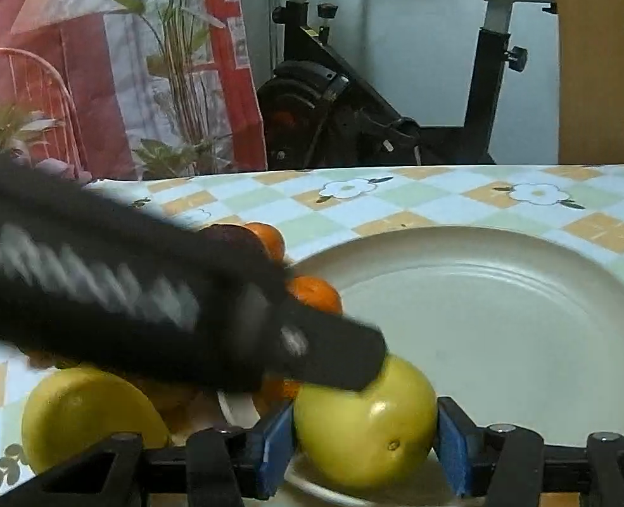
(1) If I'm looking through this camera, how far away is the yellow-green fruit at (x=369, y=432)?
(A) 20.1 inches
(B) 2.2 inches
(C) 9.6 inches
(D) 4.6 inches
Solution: D
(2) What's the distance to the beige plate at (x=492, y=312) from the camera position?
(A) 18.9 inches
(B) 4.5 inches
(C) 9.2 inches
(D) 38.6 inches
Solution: C
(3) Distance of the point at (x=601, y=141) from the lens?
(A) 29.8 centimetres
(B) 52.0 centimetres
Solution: B
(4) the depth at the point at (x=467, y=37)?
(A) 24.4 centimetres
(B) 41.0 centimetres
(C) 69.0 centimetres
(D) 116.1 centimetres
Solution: D
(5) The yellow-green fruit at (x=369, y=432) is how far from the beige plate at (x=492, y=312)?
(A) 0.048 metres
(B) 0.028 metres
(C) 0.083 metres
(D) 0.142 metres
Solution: D
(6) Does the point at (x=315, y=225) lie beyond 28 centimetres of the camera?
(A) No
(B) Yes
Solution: B
